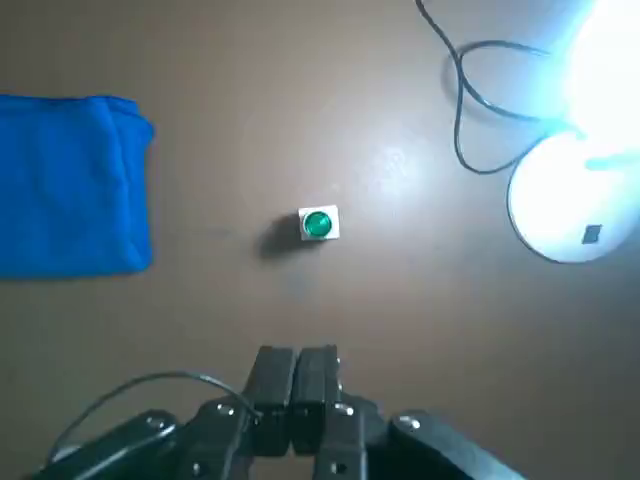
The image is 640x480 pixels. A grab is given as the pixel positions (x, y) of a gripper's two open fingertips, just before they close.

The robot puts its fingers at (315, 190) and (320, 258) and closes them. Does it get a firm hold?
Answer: Yes

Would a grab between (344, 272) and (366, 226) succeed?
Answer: No

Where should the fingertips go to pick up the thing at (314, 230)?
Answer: [[289, 225], [343, 222]]

